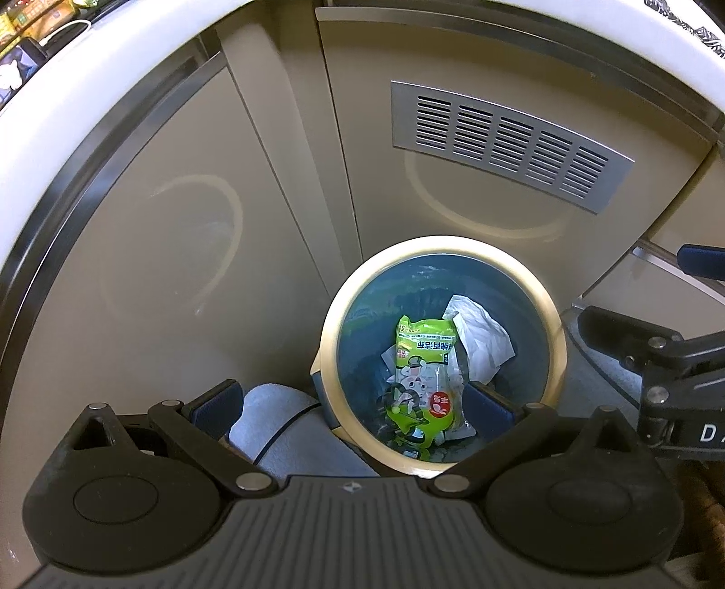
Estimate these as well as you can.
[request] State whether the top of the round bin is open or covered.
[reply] The top of the bin is open.
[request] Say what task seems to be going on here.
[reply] The gripper seems to be putting rubbish into a bin or taking it out.
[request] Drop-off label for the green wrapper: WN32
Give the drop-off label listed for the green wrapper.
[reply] The drop-off label for the green wrapper is WN32.
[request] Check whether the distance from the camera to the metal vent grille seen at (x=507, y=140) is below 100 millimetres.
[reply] Nope
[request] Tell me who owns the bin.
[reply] The photo can't show who owns the bin, so I can't tell.
